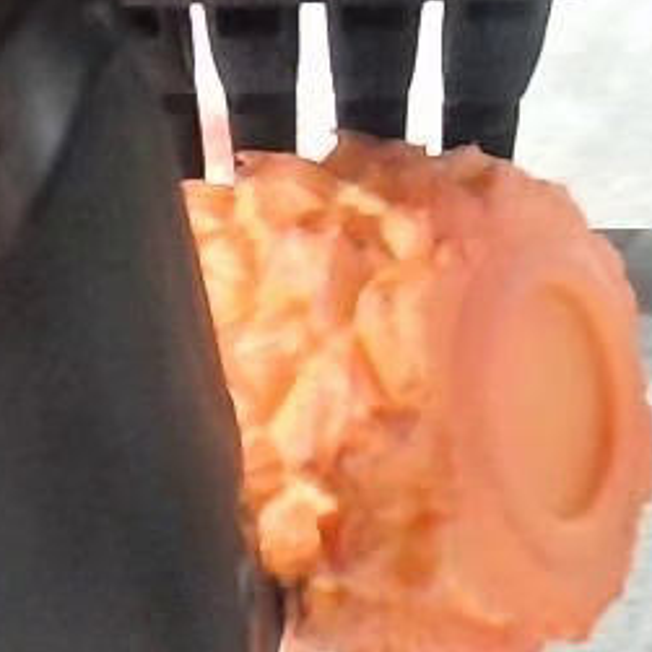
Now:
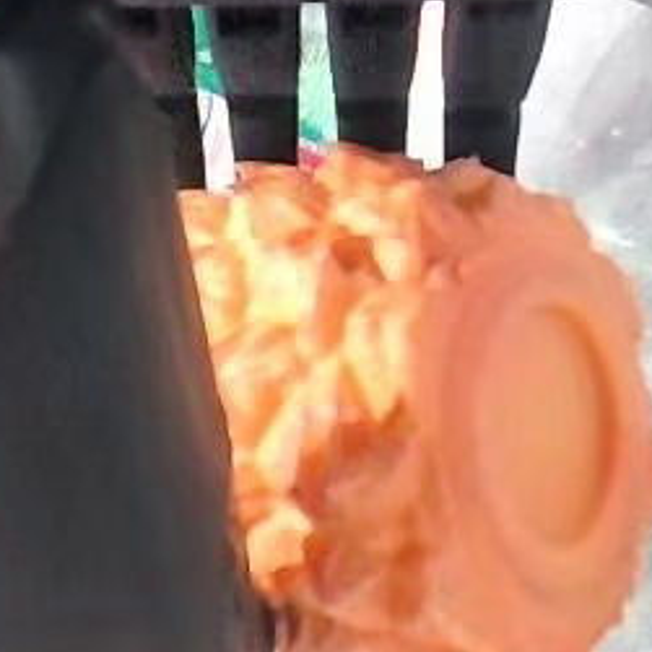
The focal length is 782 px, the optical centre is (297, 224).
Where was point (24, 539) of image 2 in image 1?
on the gripper
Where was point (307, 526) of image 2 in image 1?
moved
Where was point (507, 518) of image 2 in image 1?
moved
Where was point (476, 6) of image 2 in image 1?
on the gripper
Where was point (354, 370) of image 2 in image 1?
moved
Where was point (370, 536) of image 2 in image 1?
moved
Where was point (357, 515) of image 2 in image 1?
moved
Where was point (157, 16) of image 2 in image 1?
on the gripper
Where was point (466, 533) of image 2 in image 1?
moved
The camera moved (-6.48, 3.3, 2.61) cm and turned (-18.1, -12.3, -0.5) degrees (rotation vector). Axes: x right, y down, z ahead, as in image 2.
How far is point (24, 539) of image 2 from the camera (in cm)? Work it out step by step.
Match in image 1: it moves with the camera, so can't triangulate
Depth ≈ 5.6 cm
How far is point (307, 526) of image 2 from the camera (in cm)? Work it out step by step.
Match in image 1: it moved, so can't triangulate
Depth ≈ 8.4 cm
